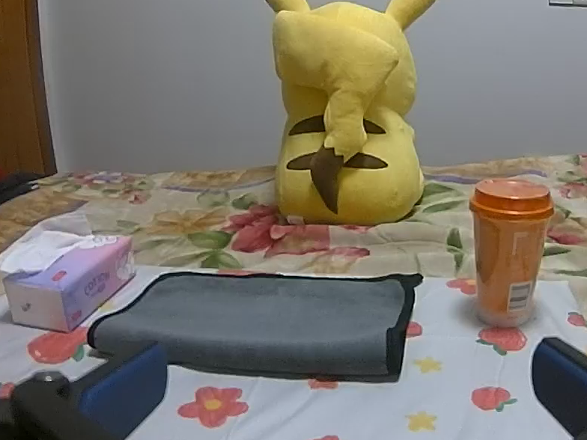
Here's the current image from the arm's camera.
Question: How far does the camera sit from the yellow plush toy seen at 343,58 (cm)?
Answer: 78.2 cm

Question: What is the true length of the orange cup seen at 513,210, not its size in pixels (cm)?
Answer: 14.3 cm

Question: Give your best guess for how wide the orange cup seen at 513,210 is. Use cm.
Answer: 6.5 cm

Question: What's the depth to the orange cup seen at 513,210 (cm)?
Answer: 48.5 cm

